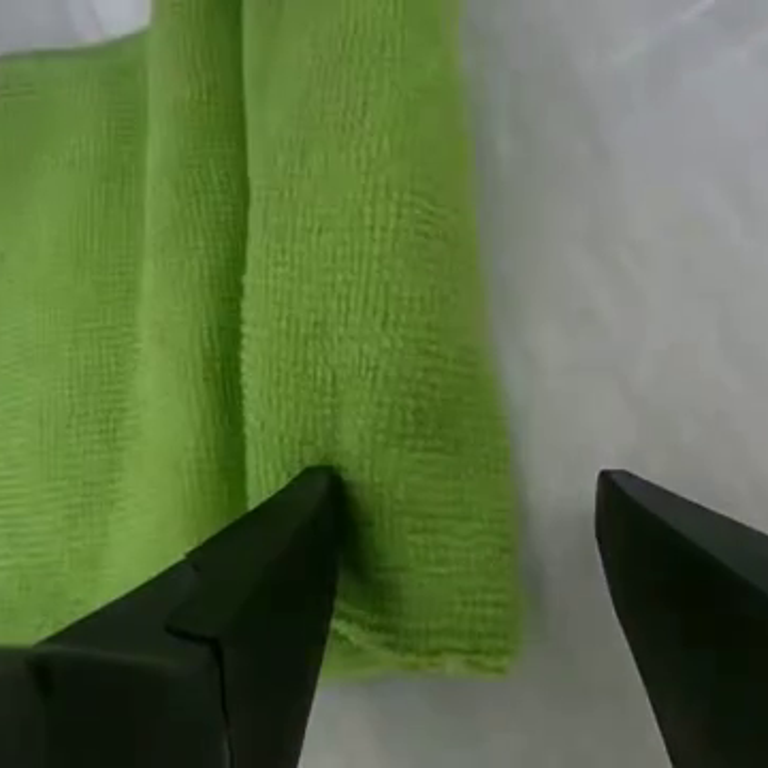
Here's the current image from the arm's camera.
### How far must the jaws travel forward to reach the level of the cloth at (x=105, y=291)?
Around 1.8 in

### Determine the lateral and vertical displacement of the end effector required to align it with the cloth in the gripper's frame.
Left by 2.9 in; up by 1.0 in

